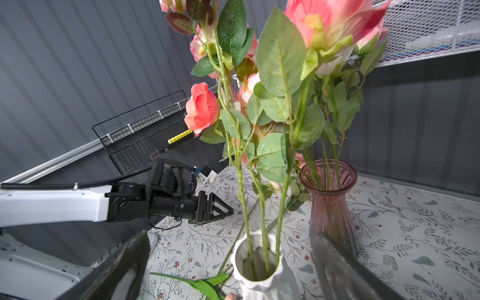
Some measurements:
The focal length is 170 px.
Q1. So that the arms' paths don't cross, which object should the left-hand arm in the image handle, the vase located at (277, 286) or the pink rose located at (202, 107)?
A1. The pink rose

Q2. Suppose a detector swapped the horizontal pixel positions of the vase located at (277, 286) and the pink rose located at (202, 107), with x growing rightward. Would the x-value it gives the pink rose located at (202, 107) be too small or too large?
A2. Too large

